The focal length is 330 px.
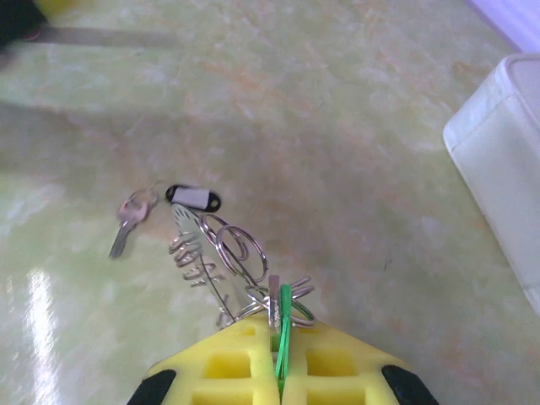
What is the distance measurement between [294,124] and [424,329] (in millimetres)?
230

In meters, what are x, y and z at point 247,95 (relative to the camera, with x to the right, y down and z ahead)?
(-0.027, -0.119, 0.364)

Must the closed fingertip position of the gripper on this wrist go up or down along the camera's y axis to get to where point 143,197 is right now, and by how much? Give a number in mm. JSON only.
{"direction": "up", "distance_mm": 41}

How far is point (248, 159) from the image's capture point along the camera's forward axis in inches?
12.69

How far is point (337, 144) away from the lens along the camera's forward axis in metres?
0.349

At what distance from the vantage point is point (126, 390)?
0.716ft

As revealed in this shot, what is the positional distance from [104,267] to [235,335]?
21.5 cm

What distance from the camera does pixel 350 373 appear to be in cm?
6.9

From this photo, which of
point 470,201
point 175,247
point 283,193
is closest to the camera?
point 175,247

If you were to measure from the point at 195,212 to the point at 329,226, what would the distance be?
121 mm

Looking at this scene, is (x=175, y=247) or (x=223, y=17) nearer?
(x=175, y=247)

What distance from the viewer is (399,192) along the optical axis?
13.02 inches

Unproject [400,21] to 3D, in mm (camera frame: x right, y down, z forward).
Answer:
(189, -269, 481)

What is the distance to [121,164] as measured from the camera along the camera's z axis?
0.980ft

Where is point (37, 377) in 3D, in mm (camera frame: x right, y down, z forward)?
(-155, 115, 214)

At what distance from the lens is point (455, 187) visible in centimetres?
34.4

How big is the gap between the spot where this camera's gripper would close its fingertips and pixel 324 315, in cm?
18.1

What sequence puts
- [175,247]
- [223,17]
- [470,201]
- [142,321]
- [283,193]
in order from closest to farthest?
1. [142,321]
2. [175,247]
3. [283,193]
4. [470,201]
5. [223,17]

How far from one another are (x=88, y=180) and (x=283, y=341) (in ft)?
0.899

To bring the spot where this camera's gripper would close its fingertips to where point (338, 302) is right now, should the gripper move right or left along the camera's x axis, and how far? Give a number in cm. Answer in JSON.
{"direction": "right", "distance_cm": 5.3}

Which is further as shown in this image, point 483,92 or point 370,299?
point 483,92

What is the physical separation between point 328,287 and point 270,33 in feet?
1.080

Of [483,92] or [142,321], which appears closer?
[142,321]

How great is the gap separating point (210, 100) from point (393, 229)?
0.230 metres

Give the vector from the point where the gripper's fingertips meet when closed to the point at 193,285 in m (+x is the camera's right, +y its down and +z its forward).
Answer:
(-0.063, 0.028, 0.165)

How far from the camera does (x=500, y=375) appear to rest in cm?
25.9

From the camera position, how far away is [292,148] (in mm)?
337
